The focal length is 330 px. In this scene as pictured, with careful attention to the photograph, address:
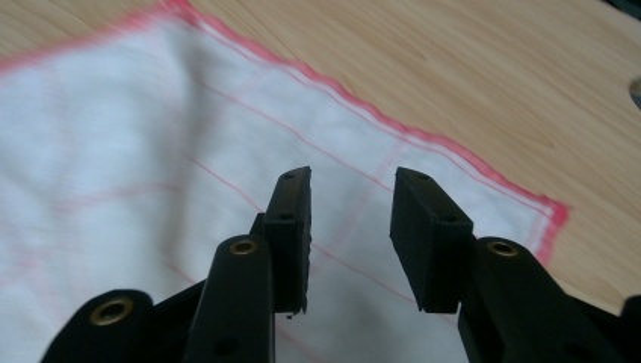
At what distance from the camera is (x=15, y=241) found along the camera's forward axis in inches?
5.47

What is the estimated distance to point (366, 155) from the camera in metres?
0.179

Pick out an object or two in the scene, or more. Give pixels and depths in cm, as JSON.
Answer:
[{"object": "cloth", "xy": [114, 152], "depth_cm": 16.4}]

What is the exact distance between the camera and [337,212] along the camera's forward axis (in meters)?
0.161

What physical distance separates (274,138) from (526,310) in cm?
14.5

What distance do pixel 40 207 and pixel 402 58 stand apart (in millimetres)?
217

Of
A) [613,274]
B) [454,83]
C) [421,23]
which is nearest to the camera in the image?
[613,274]

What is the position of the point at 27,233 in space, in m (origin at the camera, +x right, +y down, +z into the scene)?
(-0.126, 0.022, 0.141)

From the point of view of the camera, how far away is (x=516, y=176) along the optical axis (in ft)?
0.605

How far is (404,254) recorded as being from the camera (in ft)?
0.302

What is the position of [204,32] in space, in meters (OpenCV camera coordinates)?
(-0.073, -0.096, 0.209)

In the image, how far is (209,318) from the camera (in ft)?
0.169

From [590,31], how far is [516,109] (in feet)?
0.422

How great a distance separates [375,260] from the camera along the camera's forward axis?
15.2 centimetres

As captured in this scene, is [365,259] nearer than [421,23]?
Yes

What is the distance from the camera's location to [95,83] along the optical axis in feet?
0.597

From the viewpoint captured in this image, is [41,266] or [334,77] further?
[334,77]

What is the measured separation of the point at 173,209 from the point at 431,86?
6.62 inches
